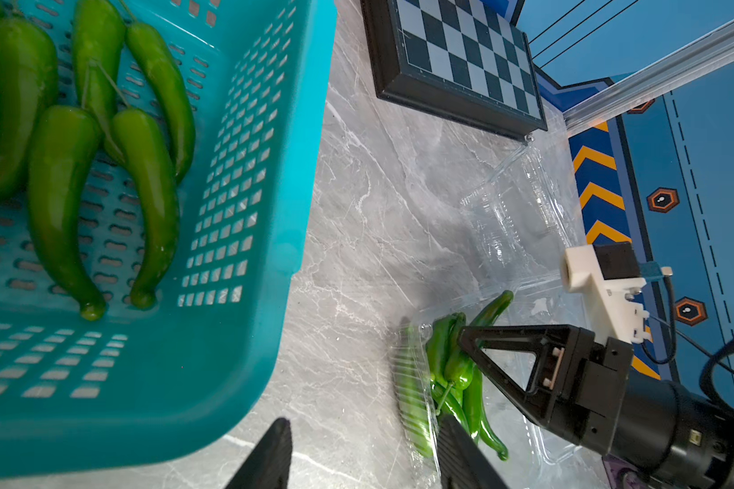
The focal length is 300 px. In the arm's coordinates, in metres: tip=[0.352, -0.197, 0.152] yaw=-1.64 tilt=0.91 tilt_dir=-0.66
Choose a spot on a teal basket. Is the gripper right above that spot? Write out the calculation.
Teal basket: pixel (89, 392)
Spot straight below the gripper: (250, 386)
Offset right in the image ≈ -0.073 m
Offset up in the image ≈ 0.012 m, ignoring height (the point only appears below the landing spot because of the viewpoint)
Image right, in the arm's axes = (cos(yaw), sin(yaw)) = (cos(-1.64), sin(-1.64)) = (-0.069, -0.998)
Image up, in the arm's axes = (-sin(yaw), cos(yaw)) = (0.998, -0.069)
Move = offset right * image right + offset up * image up = -0.073 * (-0.069, -0.998) + 0.012 * (0.998, -0.069) = (0.017, 0.072) m
Goal = tip + move = (0.352, -0.197) + (0.017, 0.072) = (0.369, -0.125) m
Distance to move = sqrt(0.017^2 + 0.072^2) = 0.074 m
Lined up (within 0.02 m)? 0.074 >= 0.02, so no
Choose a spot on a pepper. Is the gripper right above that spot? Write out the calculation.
Pepper: pixel (69, 134)
Spot straight below the gripper: (250, 386)
Offset right in the image ≈ -0.105 m
Offset up in the image ≈ 0.119 m
Image right, in the arm's axes = (cos(yaw), sin(yaw)) = (cos(-1.64), sin(-1.64)) = (-0.069, -0.998)
Image up, in the arm's axes = (-sin(yaw), cos(yaw)) = (0.998, -0.069)
Move = offset right * image right + offset up * image up = -0.105 * (-0.069, -0.998) + 0.119 * (0.998, -0.069) = (0.126, 0.097) m
Goal = tip + move = (0.352, -0.197) + (0.126, 0.097) = (0.478, -0.100) m
Distance to move = sqrt(0.126^2 + 0.097^2) = 0.159 m
Lined up (within 0.02 m)? 0.159 >= 0.02, so no
